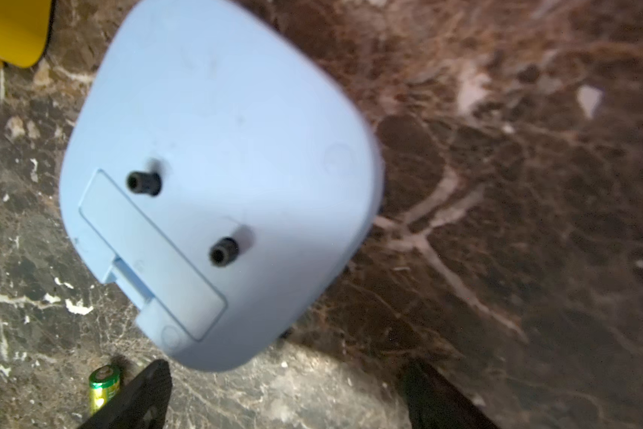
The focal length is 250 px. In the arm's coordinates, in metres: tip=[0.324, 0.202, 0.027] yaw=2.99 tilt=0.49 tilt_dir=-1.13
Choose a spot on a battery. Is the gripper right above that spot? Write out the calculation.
Battery: at (104, 379)
Going straight down, the gripper lands at: (297, 351)
Offset right in the image ~ -0.100 m
Offset up in the image ~ -0.025 m
Image right, in the arm's axes = (cos(yaw), sin(yaw)) = (cos(2.99), sin(2.99)) = (-0.989, 0.151)
Image up, in the arm's axes = (-sin(yaw), cos(yaw)) = (-0.151, -0.989)
Move = offset right * image right + offset up * image up = -0.100 * (-0.989, 0.151) + (-0.025) * (-0.151, -0.989) = (0.103, 0.010) m
New position = tip + move = (0.324, 0.202) + (0.103, 0.010) = (0.427, 0.212) m
Length of the move = sqrt(0.103**2 + 0.010**2) = 0.103 m
Lined up (within 0.02 m)? 0.103 >= 0.02, so no
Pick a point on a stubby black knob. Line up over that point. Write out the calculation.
Stubby black knob: at (144, 183)
Going straight down, the gripper lands at: (297, 351)
Offset right in the image ~ -0.031 m
Offset up in the image ~ 0.063 m
Image right, in the arm's axes = (cos(yaw), sin(yaw)) = (cos(2.99), sin(2.99)) = (-0.989, 0.151)
Image up, in the arm's axes = (-sin(yaw), cos(yaw)) = (-0.151, -0.989)
Move = offset right * image right + offset up * image up = -0.031 * (-0.989, 0.151) + 0.063 * (-0.151, -0.989) = (0.021, -0.067) m
New position = tip + move = (0.324, 0.202) + (0.021, -0.067) = (0.345, 0.135) m
Length of the move = sqrt(0.021**2 + (-0.067)**2) = 0.070 m
Already lined up (within 0.02 m)? 0.070 >= 0.02, so no
